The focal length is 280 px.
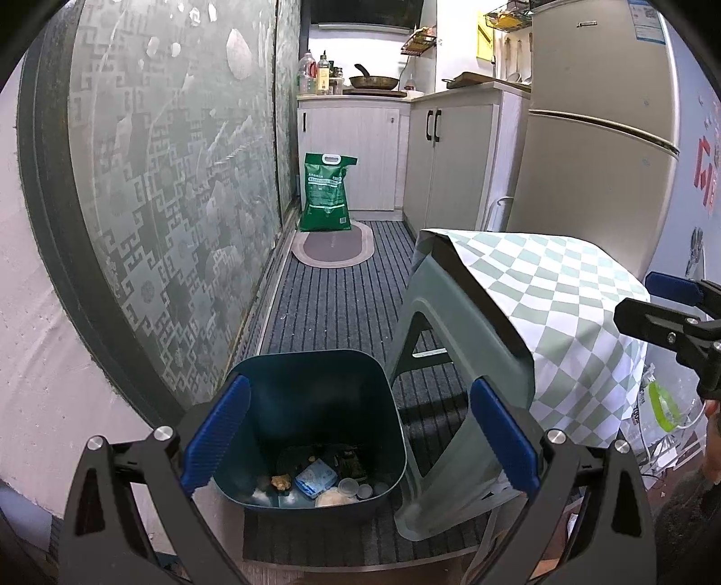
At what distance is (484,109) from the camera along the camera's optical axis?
536 mm

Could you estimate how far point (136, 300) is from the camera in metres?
0.247

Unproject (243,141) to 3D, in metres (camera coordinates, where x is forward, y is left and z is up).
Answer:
(0.570, 0.287, 0.393)

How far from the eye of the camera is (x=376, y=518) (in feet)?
1.309

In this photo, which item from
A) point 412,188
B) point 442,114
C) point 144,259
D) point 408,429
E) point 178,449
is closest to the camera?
point 178,449

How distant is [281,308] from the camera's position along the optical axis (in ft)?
2.978

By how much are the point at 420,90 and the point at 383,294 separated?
136.0cm

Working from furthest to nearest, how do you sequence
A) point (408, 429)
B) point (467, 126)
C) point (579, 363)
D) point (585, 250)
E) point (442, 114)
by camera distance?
point (442, 114) > point (467, 126) > point (408, 429) > point (585, 250) > point (579, 363)

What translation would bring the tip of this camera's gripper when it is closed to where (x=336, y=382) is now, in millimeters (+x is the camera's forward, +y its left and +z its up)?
(287, 34, -96)

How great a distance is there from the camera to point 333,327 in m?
0.846

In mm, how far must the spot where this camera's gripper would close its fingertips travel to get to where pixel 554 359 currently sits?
147

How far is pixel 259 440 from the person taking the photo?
42.1 centimetres

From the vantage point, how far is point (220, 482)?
23.3cm

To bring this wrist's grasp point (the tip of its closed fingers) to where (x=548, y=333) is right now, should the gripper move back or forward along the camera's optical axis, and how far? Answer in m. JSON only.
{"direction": "forward", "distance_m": 0.041}

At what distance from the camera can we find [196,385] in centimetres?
38.3

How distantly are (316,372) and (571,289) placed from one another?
1.192ft

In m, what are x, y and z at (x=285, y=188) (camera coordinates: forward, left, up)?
(1.251, 0.356, 0.539)

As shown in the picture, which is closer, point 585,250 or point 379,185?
point 585,250

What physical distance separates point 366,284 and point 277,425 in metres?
0.679

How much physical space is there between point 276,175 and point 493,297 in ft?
3.196

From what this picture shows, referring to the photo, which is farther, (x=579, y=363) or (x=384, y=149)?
(x=384, y=149)

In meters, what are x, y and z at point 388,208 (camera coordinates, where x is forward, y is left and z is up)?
(1.538, -0.174, 0.521)

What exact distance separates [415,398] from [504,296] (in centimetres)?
50.5

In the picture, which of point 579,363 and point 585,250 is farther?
point 585,250

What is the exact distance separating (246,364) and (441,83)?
1566mm

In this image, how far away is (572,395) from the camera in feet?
0.542

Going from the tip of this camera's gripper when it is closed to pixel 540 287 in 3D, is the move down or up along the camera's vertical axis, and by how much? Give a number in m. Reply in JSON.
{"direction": "up", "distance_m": 0.047}
